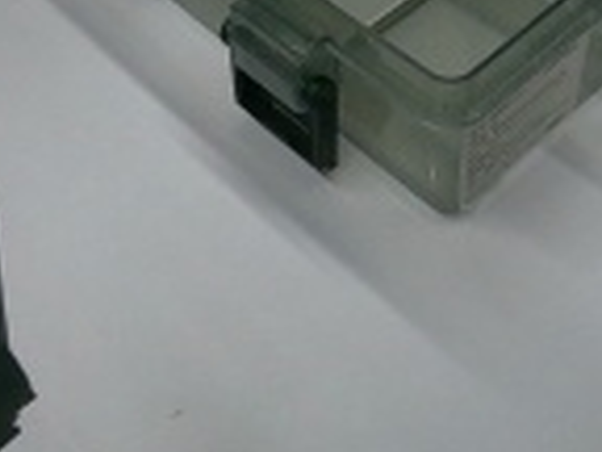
Prompt: Length of the straight line joining the surface at (599, 194) and the surface at (6, 399)?
[A] 12.1 cm [B] 7.0 cm
Response: A

Prompt: please estimate depth for the surface at (35, 89)
[A] 36.8 cm [B] 20.7 cm
Response: B

Prompt: How far from the camera would you say the surface at (236, 202) is?
[A] 59.9 cm [B] 108.3 cm [C] 33.2 cm [D] 18.4 cm
Response: D

Prompt: Say which is more distant from the camera: the surface at (6, 399) or the surface at (181, 89).
[A] the surface at (6, 399) [B] the surface at (181, 89)
Response: B

Prompt: Tell me how far into the scene the surface at (102, 215) sits, measured from the camera.
[A] 18.6 cm [B] 35.8 cm [C] 5.0 cm [D] 9.6 cm
Response: A

Prompt: What's the depth to the surface at (599, 194)?
[A] 17.5 cm [B] 48.8 cm [C] 34.6 cm [D] 24.6 cm
Response: A

Prompt: How far back from the lens is the surface at (537, 177)?
[A] 3.6 cm [B] 6.1 cm [C] 10.4 cm [D] 17.8 cm
Response: D

Prompt: If you measured straight from the surface at (236, 202) to the surface at (102, 215) with a ruler, what would you get?
[A] 10.4 cm [B] 2.7 cm [C] 20.4 cm [D] 5.3 cm
Response: B

